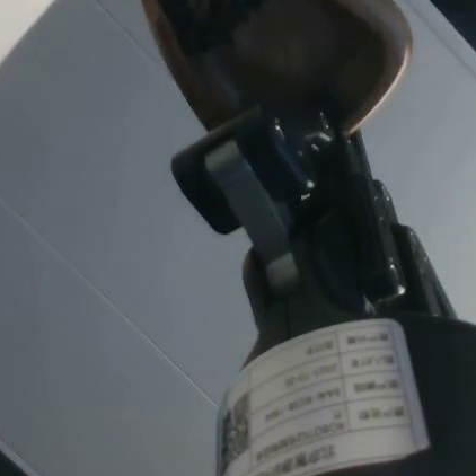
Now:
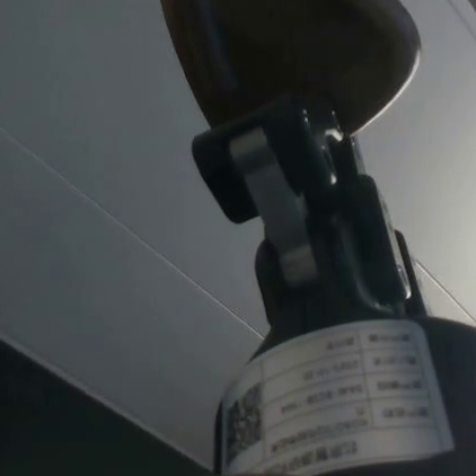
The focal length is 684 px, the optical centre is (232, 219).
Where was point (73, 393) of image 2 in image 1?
out of view
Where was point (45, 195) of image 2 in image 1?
[151, 379]
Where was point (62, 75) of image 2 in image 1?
[177, 258]
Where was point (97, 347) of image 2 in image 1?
out of view
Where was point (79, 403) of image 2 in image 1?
out of view
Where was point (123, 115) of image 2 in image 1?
[232, 300]
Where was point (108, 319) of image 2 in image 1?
out of view
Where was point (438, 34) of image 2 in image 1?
out of view
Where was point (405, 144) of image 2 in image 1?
out of view
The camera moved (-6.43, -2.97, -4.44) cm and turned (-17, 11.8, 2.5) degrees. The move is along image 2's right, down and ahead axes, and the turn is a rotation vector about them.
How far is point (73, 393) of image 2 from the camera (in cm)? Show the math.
Same point in image 1: out of view, so can't triangulate
Estimated depth ≈ 170.5 cm
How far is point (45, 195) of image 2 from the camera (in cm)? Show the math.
Same point in image 1: (151, 379)
Lens distortion: small
With the camera's turn undone = (151, 379) rotated by (17, -11.8, -2.5) degrees = (8, 182)
Parallax in x = 8 − 45 = -37 px
Pixels from centre = 8 − 232 = -224 px
Depth = (focal length × move right − pixels from centre × move ahead) / parallax = (684 × (-6.43) − (-224) × (-4.44)) / (-37) = (-4398.12 − 994.56) / (-37) = -5392.68 / (-37) = 145.7 cm
